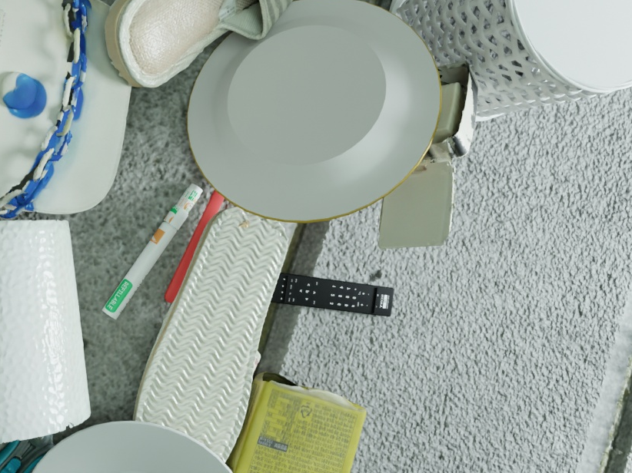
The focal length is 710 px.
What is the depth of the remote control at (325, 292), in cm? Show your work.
Edge pixels: (275, 288), (392, 303)
Real span parallel to the image plane ≈ 12.0 cm
Span in pixels = sqrt((392 - 275)^2 + (303 - 288)^2) = 118 px
Distance = focal length * real span / span in pixels = 710 * 12.0 / 118 = 72.2 cm
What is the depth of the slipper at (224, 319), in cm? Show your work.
Edge pixels: (248, 212), (182, 433)
Real span parallel to the image plane ≈ 21.6 cm
Span in pixels = sqrt((248 - 182)^2 + (433 - 212)^2) = 231 px
Distance = focal length * real span / span in pixels = 710 * 21.6 / 231 = 66.4 cm
